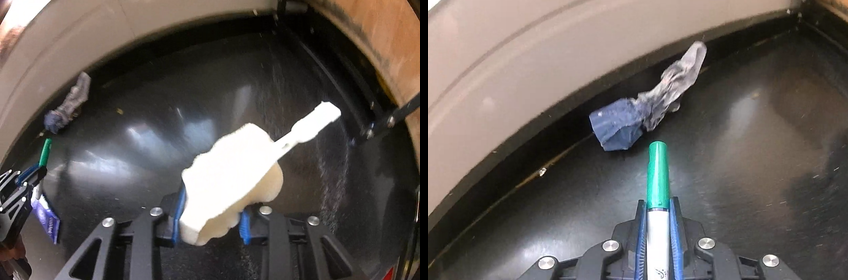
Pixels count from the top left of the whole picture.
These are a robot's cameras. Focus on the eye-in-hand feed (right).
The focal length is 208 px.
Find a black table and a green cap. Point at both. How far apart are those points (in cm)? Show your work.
Black table: at (773, 171), depth ≈ 15.6 cm
Green cap: at (657, 191), depth ≈ 12.3 cm
Offset in the image plane ≈ 10.0 cm
Depth offset = 15.6 - 12.3 = 3.3 cm
Total distance = √(offset in the image plane² + depth offset²) = √(10.0² + 3.3²) = 10.5 cm
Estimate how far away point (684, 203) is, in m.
0.15
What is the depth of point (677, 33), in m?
0.18
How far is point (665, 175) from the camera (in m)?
0.13
